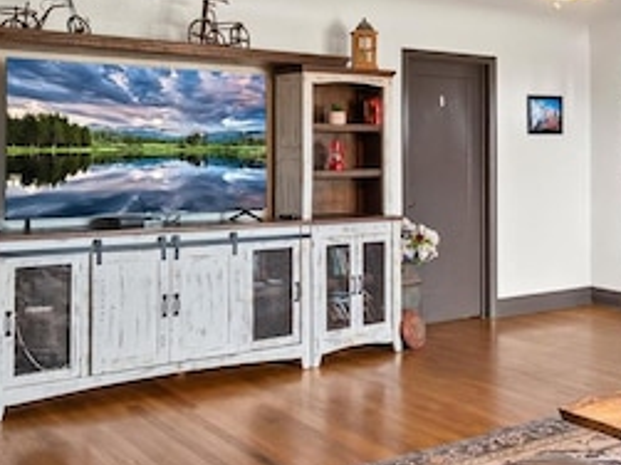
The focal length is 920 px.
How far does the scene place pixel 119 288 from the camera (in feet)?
16.5

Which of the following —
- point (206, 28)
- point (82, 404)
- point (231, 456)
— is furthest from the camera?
point (206, 28)

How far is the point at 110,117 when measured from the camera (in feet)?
18.1

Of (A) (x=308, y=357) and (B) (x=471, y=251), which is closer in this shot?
(A) (x=308, y=357)

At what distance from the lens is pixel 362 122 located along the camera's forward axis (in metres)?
6.45

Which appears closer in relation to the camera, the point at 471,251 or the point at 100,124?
the point at 100,124

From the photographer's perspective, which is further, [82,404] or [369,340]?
[369,340]

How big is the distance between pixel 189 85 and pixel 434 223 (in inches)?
89.1

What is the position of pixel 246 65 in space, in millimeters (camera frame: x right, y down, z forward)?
(-376, -1033, 6040)

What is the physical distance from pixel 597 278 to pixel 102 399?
4.53 metres

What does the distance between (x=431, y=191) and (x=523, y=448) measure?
11.5 feet

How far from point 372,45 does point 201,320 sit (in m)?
2.21

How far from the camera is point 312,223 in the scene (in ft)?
18.6

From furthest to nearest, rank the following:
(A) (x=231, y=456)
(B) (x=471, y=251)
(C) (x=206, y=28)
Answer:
(B) (x=471, y=251), (C) (x=206, y=28), (A) (x=231, y=456)

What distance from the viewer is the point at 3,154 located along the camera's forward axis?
5.31 m

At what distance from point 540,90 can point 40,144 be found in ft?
13.4

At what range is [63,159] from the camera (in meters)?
5.37

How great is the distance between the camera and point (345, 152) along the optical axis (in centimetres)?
648

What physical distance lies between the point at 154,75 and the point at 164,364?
170cm

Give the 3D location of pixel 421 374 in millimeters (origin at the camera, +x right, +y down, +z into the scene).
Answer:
(662, 846, 5383)

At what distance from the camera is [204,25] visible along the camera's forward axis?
5809 mm

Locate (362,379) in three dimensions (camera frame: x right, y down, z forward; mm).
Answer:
(306, 858, 5313)

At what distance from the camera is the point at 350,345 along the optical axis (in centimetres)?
586
